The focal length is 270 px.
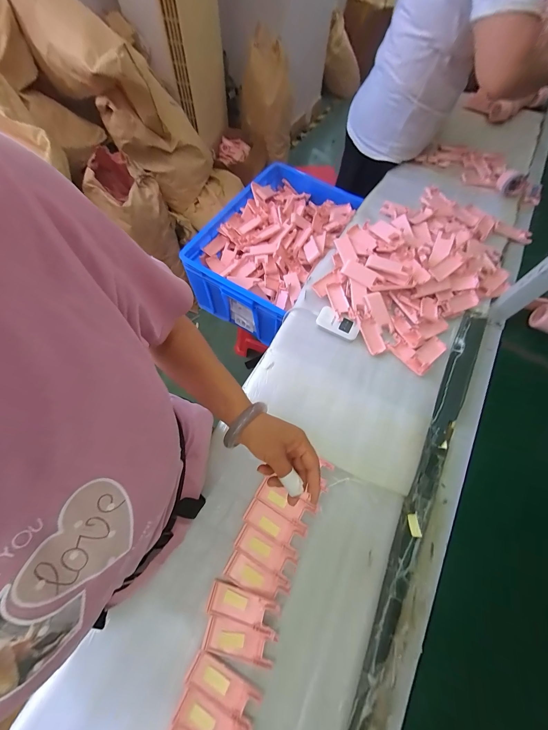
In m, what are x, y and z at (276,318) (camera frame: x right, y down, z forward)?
(0.008, -0.126, 0.730)

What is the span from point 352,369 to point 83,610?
511 mm

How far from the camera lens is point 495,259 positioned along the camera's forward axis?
700 millimetres

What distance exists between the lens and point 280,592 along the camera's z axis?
416 mm

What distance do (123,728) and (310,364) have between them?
0.59 meters

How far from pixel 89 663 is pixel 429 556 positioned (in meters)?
0.53

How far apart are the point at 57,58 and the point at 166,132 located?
17.01 inches

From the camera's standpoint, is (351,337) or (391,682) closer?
(391,682)

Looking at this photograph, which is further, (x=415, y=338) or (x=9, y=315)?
(x=415, y=338)

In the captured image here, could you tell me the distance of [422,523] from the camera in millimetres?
466

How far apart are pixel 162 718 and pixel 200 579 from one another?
15.1 centimetres

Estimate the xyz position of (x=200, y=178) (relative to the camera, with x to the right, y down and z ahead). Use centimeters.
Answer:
(-41.1, -104.2, 151.7)

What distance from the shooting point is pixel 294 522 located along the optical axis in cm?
45.7

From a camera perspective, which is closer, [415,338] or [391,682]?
[391,682]

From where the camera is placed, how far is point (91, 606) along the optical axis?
0.677ft

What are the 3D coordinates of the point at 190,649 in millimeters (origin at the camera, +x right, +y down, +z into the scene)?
(-119, 405, 388)

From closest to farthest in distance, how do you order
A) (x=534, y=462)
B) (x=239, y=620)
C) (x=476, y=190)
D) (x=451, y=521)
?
1. (x=239, y=620)
2. (x=451, y=521)
3. (x=534, y=462)
4. (x=476, y=190)

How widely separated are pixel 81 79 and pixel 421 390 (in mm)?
1560

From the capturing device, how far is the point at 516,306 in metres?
0.61

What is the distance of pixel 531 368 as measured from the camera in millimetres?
605

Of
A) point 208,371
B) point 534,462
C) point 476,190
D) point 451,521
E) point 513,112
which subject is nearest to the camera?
point 208,371

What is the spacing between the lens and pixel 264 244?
2.635 ft

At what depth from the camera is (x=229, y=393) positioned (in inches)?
13.71
